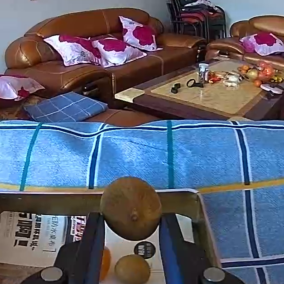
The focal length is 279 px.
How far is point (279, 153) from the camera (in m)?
0.264
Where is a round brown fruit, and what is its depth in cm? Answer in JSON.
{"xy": [132, 207], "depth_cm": 11.4}
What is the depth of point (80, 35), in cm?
250.7
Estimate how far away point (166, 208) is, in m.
0.248
